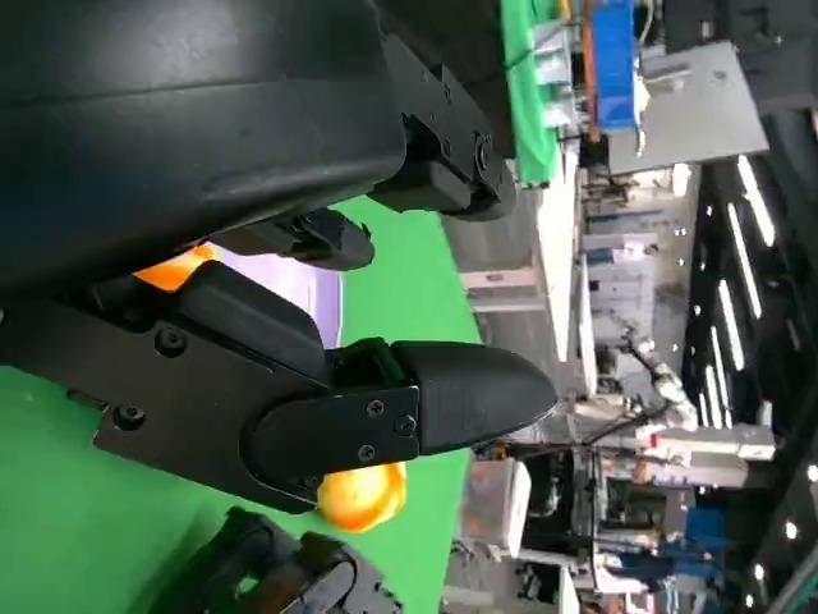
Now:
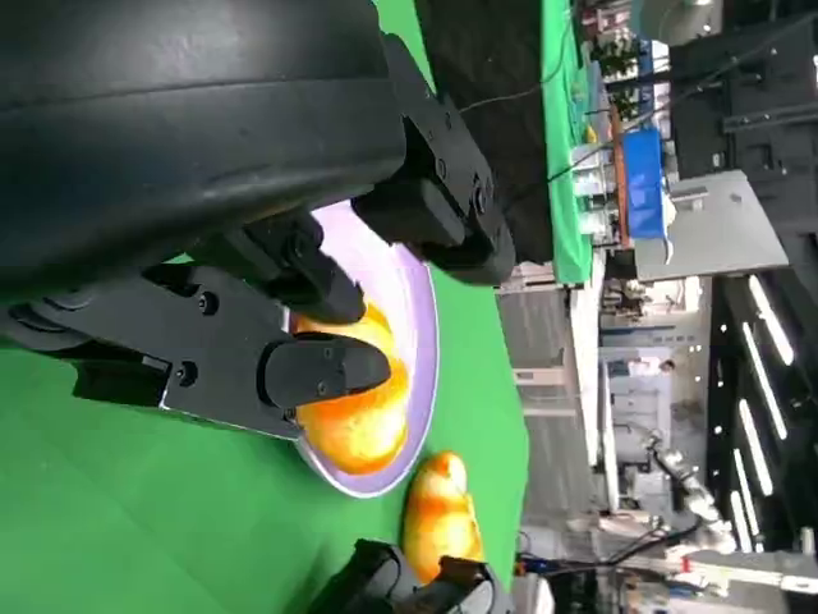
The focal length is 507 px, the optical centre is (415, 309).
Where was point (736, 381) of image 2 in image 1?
[718, 263]
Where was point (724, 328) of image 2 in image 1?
[709, 210]
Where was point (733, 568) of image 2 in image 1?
[696, 442]
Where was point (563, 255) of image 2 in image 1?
[525, 153]
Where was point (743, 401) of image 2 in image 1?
[723, 281]
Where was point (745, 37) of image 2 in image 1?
out of view
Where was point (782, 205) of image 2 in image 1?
[773, 79]
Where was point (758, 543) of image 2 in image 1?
[727, 412]
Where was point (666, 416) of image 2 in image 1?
[649, 299]
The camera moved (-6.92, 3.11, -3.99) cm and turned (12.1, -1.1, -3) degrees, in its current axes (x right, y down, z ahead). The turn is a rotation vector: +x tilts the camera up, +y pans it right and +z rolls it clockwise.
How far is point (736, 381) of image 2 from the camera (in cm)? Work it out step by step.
Match in image 1: (718, 263)
Lens distortion: small
Corrected for the turn = (718, 263) rotated by (-12.1, 1.1, 3) degrees = (733, 387)
Shift in y = 387 - 381 = 6 px, too small to triangulate
Estimated depth ~ 443.9 cm
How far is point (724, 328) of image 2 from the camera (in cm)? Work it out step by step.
Match in image 1: (709, 210)
Lens distortion: small
Corrected for the turn = (709, 210) rotated by (-12.1, 1.1, 3) degrees = (719, 333)
Shift in x = 719 - 724 = -5 px, too small to triangulate
Estimated depth ~ 449.8 cm
